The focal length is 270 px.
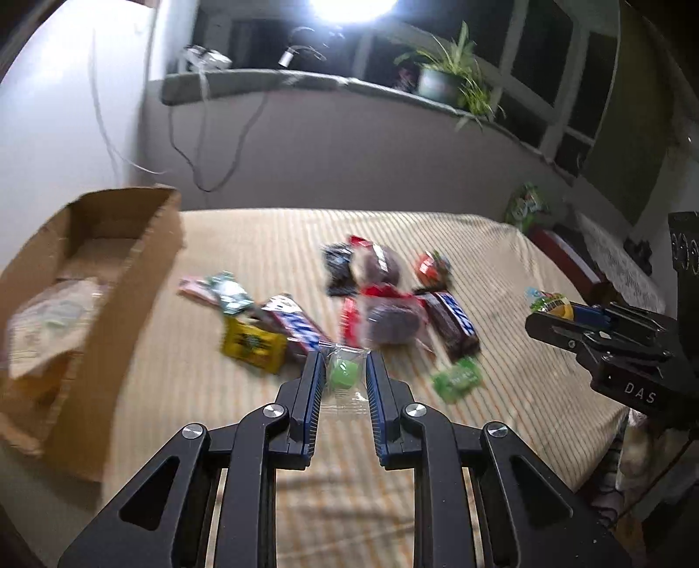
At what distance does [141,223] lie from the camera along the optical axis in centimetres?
23.0

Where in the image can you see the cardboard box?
(101, 279)

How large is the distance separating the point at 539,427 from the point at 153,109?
32.98 inches

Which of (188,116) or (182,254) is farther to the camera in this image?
(188,116)

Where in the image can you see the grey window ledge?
(261,83)

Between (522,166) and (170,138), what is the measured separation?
1.077m

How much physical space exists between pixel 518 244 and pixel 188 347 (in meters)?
0.514

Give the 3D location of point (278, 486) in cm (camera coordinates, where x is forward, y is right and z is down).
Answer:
(11.7, -3.6, 10.9)

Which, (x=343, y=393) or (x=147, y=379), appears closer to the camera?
(x=343, y=393)

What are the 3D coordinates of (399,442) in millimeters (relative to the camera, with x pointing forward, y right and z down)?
(72, 17, 47)

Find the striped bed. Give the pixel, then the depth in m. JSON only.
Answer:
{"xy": [502, 372], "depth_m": 0.206}

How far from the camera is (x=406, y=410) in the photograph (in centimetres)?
8.0

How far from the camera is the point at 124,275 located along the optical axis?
0.426 feet

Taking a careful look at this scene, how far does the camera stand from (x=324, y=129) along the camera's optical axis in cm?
55.2

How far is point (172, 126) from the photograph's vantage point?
43.5 centimetres

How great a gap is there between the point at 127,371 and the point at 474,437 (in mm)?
208

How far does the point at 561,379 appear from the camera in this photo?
0.207 metres

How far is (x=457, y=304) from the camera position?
0.241m

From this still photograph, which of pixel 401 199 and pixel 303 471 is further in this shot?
pixel 401 199

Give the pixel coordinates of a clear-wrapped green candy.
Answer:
(343, 374)

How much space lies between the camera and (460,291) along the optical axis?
0.282 meters
